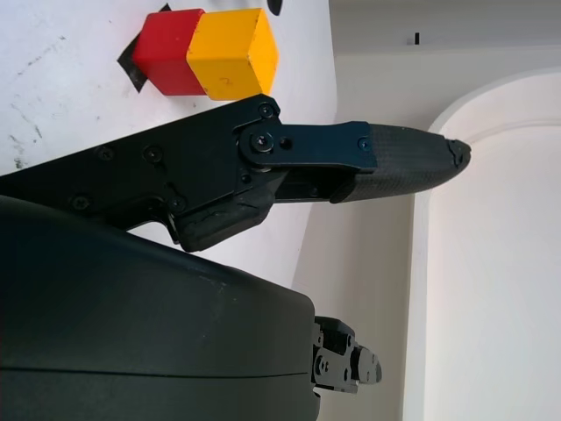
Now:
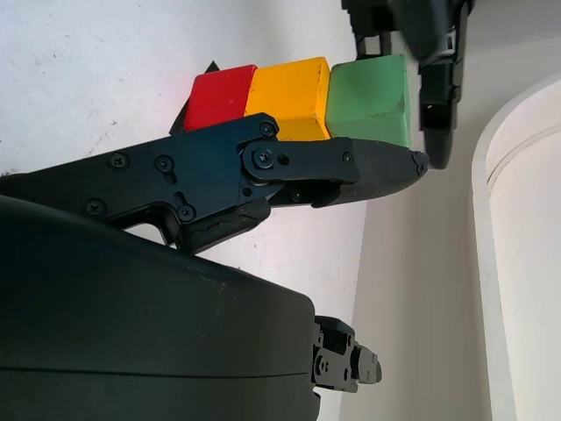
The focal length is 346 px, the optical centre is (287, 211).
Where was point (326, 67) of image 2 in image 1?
[264, 18]
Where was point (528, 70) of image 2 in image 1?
[482, 73]
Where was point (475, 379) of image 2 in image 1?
[399, 344]
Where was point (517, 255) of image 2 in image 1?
[449, 238]
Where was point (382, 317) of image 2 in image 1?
[324, 287]
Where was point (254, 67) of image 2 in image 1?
[201, 11]
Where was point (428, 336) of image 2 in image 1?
[363, 305]
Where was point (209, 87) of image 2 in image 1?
[159, 25]
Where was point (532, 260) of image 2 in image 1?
[461, 243]
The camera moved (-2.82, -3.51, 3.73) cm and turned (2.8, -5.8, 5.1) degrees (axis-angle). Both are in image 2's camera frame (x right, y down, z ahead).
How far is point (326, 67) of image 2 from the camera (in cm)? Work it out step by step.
Match in image 1: (264, 18)
Lens distortion: small
With the camera's turn undone = (264, 18) rotated by (-2.8, 5.8, -5.1) degrees = (283, 41)
Shift in x = 283 − 326 = -43 px
Pixels from centre = 283 − 287 = -4 px
Depth = (focal length × move right − pixels from centre × move ahead) ÷ shift = (346 × (-2.82) − (-4) × 3.73) ÷ (-43) = (-975.72 − (-14.92)) ÷ (-43) = -960.8 ÷ (-43) = 22.3 cm
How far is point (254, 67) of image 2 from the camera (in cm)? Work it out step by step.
Match in image 1: (201, 11)
Lens distortion: small
With the camera's turn undone = (201, 11) rotated by (-2.8, 5.8, -5.1) degrees = (223, 43)
Shift in x = 223 − 254 = -31 px
Pixels from centre = 223 − 287 = -64 px
Depth = (focal length × move right − pixels from centre × move ahead) ÷ shift = (346 × (-2.82) − (-64) × 3.73) ÷ (-31) = (-975.72 − (-238.72)) ÷ (-31) = -737 ÷ (-31) = 23.8 cm
